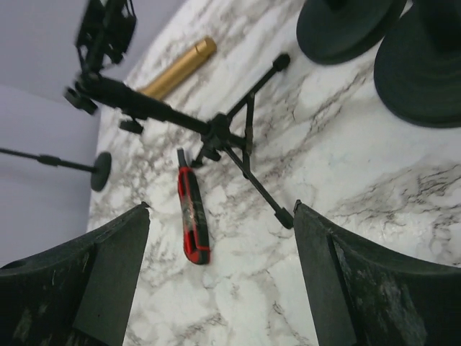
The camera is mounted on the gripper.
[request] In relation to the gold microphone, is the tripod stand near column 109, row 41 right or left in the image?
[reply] left
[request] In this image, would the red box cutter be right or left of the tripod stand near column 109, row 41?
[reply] right
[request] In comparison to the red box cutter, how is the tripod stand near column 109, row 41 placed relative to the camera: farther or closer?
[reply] closer
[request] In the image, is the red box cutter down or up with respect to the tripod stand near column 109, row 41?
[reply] down
